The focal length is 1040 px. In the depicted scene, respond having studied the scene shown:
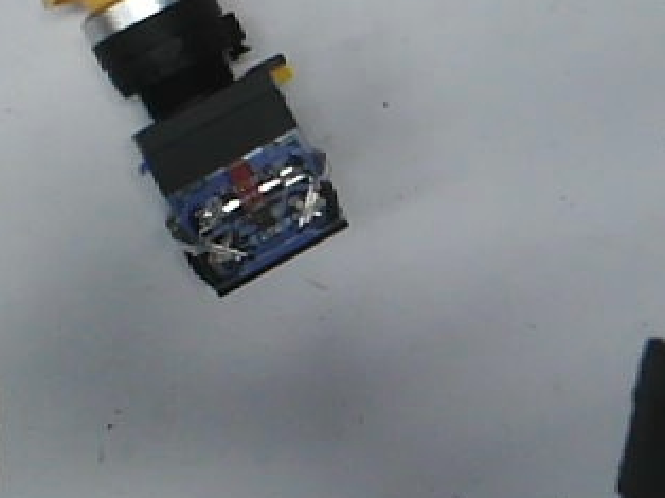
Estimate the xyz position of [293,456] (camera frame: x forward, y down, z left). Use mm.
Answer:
(254, 49, 9)

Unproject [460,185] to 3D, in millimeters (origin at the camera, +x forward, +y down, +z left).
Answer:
(257, -16, -32)

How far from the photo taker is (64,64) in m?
0.240

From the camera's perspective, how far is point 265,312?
0.823ft

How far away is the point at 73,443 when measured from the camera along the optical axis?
0.802 feet

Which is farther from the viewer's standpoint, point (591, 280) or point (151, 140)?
point (591, 280)

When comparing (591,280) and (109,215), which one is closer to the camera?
(109,215)

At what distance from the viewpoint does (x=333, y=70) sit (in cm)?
25.1

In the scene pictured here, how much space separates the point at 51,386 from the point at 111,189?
0.154 ft

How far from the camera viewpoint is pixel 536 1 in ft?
0.846

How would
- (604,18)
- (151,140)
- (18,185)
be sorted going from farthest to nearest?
(604,18), (18,185), (151,140)

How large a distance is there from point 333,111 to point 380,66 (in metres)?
0.016

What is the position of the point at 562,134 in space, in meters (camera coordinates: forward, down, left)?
(0.261, -0.029, -0.058)

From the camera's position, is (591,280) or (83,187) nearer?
(83,187)

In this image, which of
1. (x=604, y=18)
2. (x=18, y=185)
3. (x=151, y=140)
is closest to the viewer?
(x=151, y=140)

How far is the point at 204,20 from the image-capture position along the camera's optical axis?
218 millimetres

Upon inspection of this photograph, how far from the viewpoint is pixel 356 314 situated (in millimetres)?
254

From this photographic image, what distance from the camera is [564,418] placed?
26.4 centimetres

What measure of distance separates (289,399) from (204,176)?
63mm

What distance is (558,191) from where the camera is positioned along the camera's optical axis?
26.1cm

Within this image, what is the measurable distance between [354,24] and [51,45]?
72 millimetres

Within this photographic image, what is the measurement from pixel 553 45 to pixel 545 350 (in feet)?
0.251
